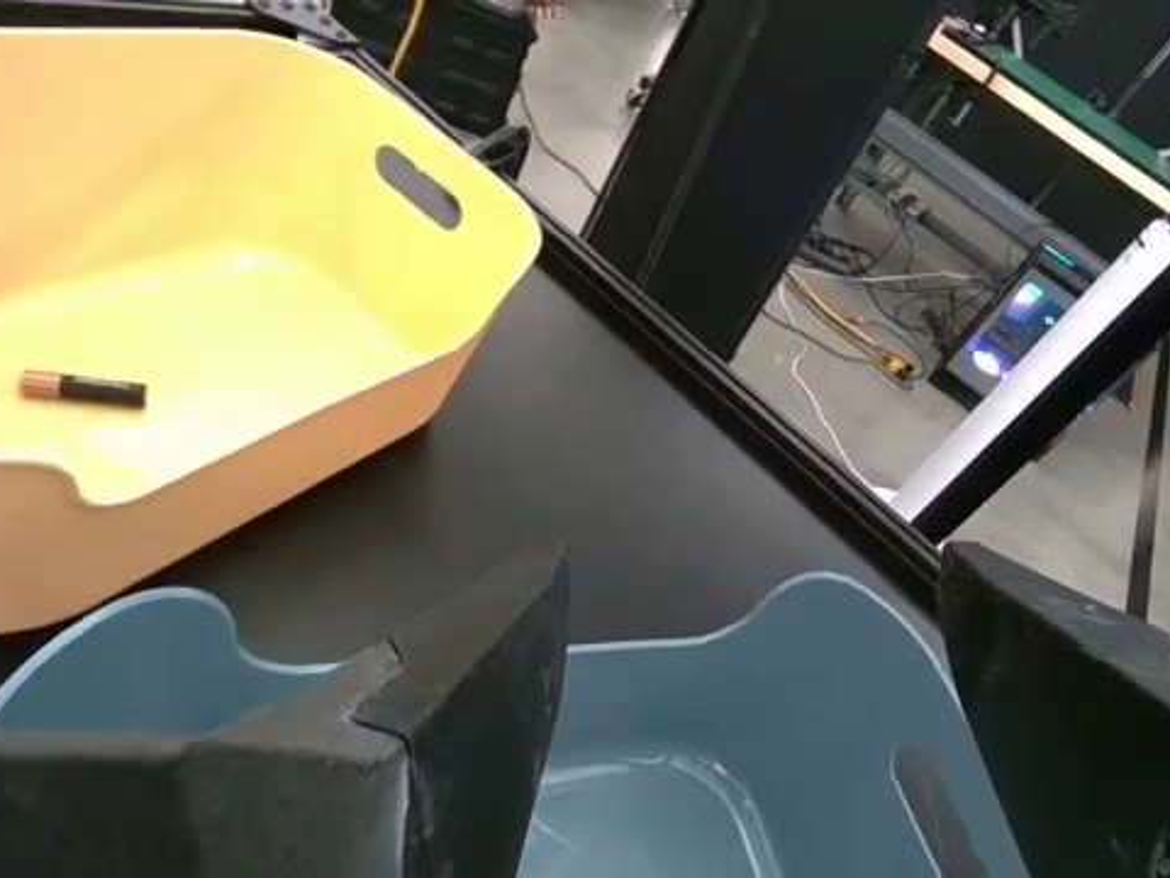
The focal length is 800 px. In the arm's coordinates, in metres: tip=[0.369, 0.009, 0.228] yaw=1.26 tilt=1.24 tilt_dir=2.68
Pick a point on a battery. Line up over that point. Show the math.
Battery: at (86, 389)
Spot straight below the gripper: below the image
Offset right in the image ≈ -0.194 m
Offset up in the image ≈ 0.203 m
Image right, in the arm's axes = (cos(yaw), sin(yaw)) = (cos(1.26), sin(1.26)) = (0.306, 0.952)
Image up, in the arm's axes = (-sin(yaw), cos(yaw)) = (-0.952, 0.306)
Move = offset right × image right + offset up × image up = -0.194 × (0.306, 0.952) + 0.203 × (-0.952, 0.306) = (-0.253, -0.123) m
Goal = tip + move = (0.369, 0.009) + (-0.253, -0.123) = (0.116, -0.114) m
Distance to move = √((-0.253)² + (-0.123)²) = 0.281 m
Lined up to begin with (within 0.02 m)? 0.281 ≥ 0.02, so no
